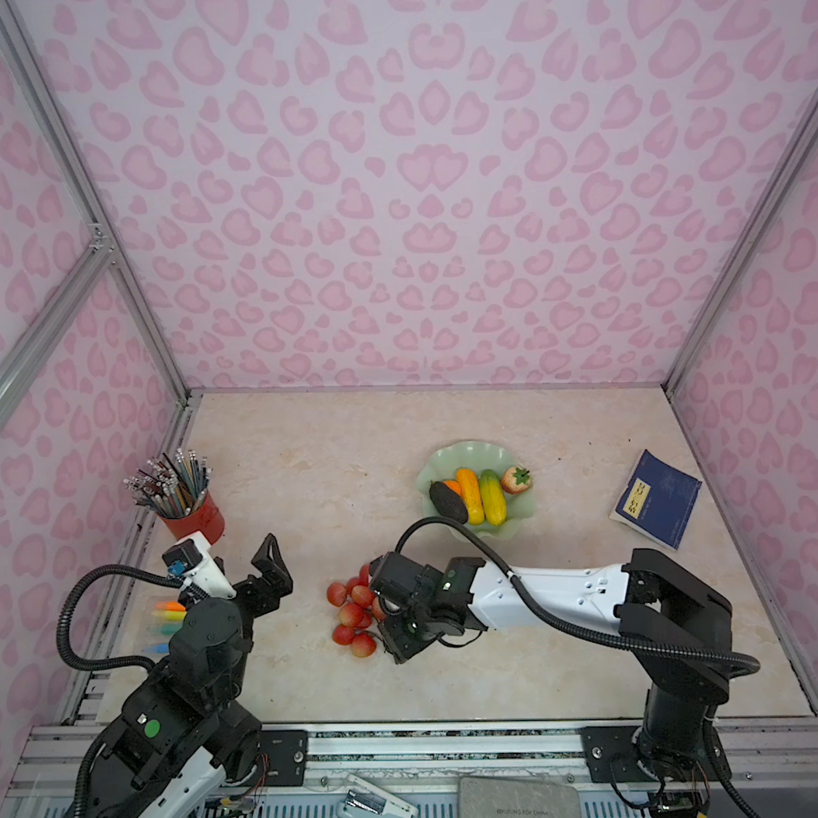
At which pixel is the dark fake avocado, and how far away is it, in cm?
(442, 495), 96.5 cm
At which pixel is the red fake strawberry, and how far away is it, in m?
(517, 479), 0.964 m
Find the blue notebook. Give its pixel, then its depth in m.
(659, 497), 1.025 m
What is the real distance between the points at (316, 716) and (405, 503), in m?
0.406
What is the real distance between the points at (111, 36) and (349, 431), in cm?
76.6
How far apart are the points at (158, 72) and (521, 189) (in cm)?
61.1
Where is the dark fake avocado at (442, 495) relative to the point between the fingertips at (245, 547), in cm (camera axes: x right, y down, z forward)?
29.9, -4.6, 23.4
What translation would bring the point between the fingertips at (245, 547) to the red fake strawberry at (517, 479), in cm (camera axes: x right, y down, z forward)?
44.0, -7.7, 23.3
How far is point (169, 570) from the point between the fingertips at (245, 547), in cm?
15.5
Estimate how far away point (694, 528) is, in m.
0.991
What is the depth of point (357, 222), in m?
0.963
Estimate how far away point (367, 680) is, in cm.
82.1
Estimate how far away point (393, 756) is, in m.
0.763
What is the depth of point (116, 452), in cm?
101.9
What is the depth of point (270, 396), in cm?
123.4
